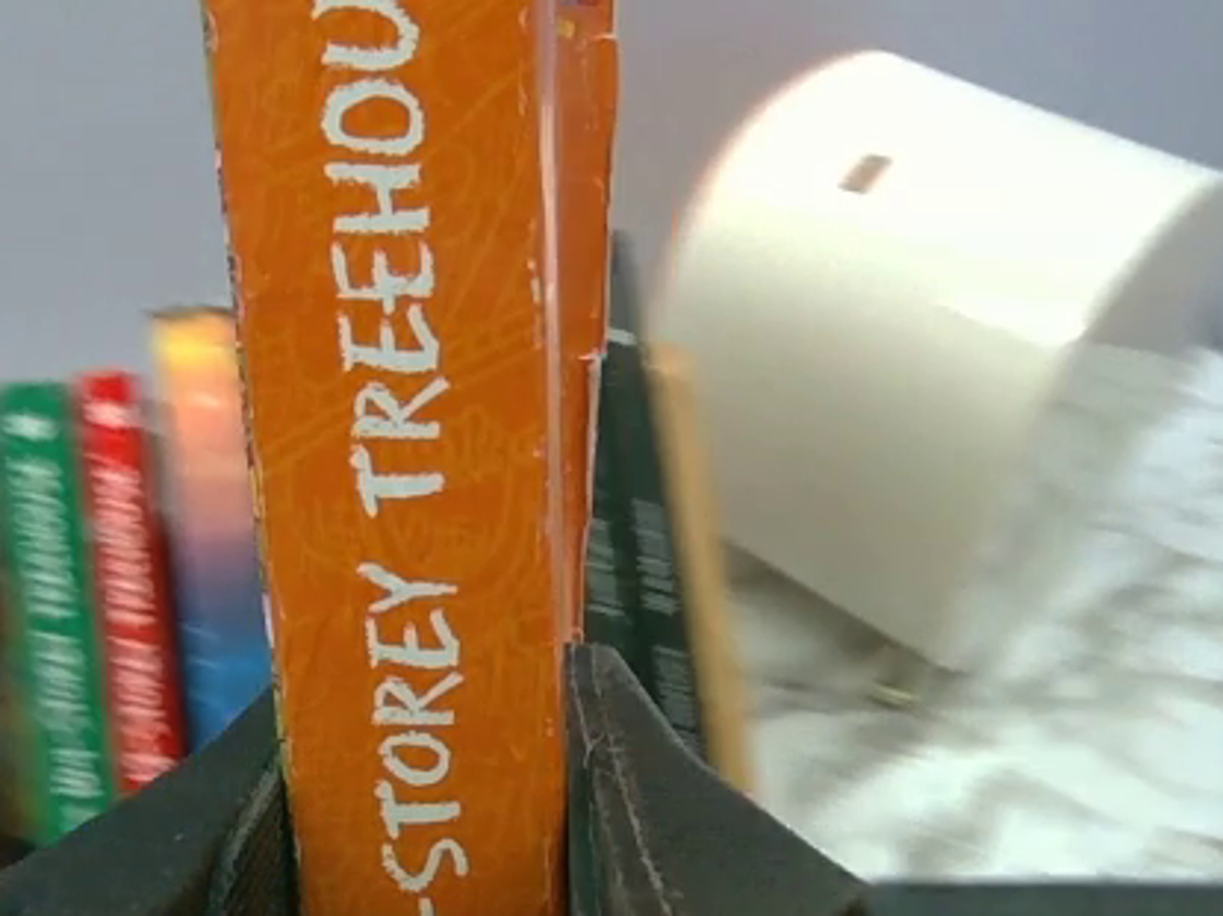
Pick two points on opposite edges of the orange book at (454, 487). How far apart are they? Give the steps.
Real span: about 2.2 cm
Edge pixels: (261, 500), (567, 480)
Span in pixels = sqrt((567 - 261)^2 + (500 - 480)^2) = 307 px
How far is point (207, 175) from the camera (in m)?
0.607
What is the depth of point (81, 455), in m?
0.372
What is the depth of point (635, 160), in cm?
68.6
